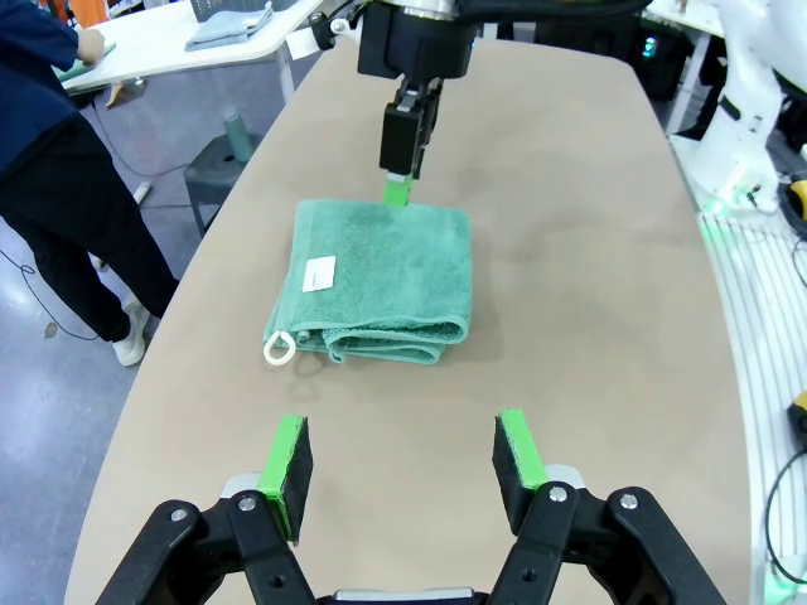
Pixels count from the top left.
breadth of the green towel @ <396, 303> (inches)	6.8
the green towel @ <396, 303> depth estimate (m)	0.398
